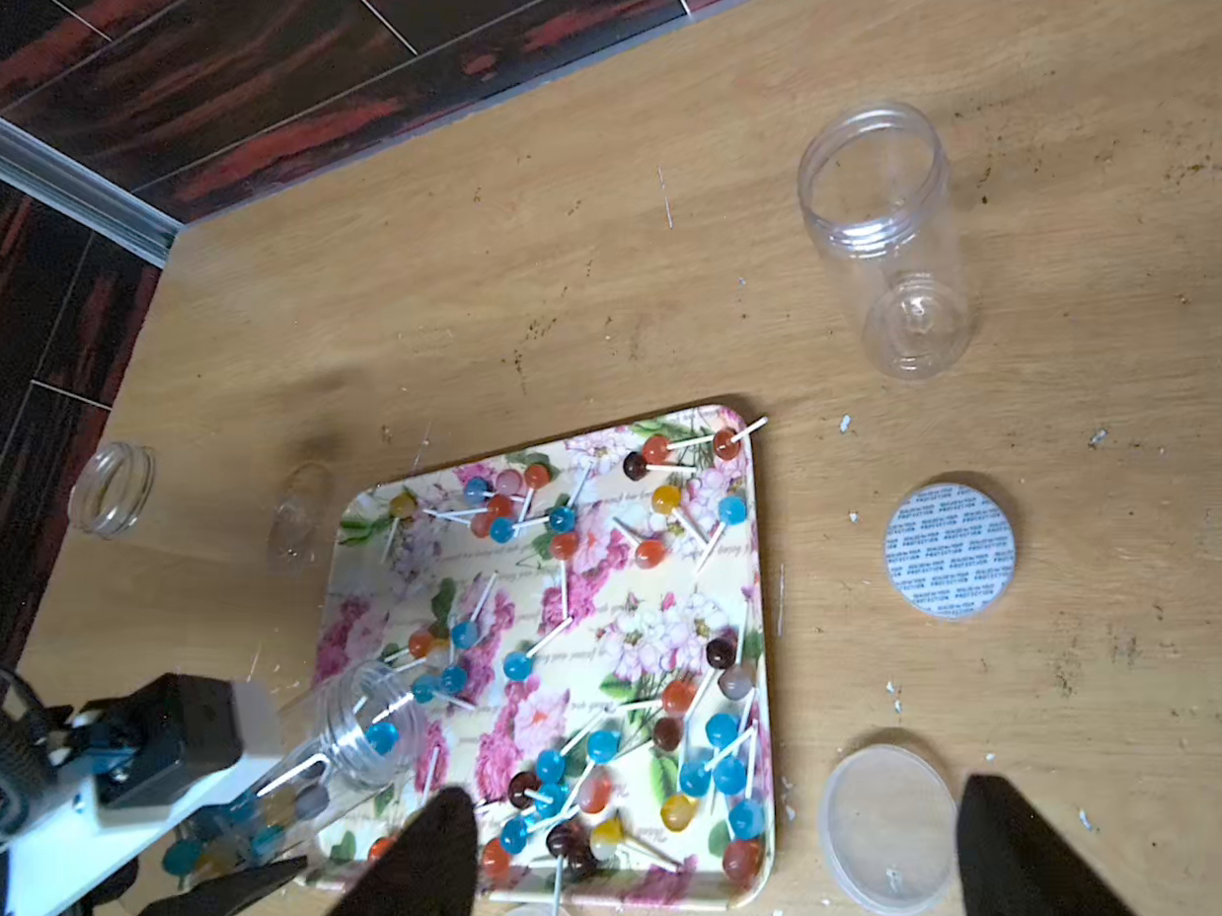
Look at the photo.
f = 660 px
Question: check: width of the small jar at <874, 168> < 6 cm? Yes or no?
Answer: Yes

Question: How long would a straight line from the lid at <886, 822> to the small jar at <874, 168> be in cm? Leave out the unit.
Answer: 23.7

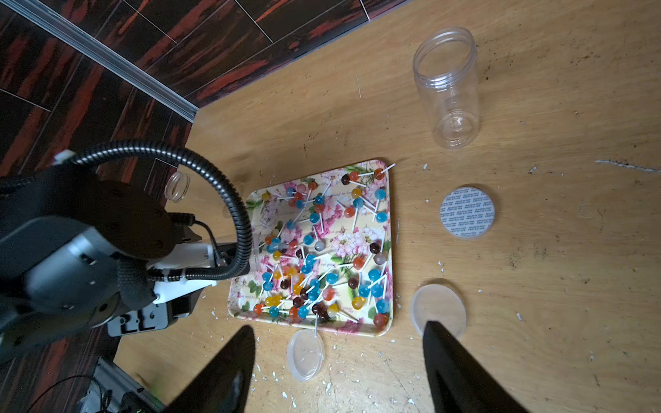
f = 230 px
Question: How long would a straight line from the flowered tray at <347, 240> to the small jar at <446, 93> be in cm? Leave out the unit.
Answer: 20.1

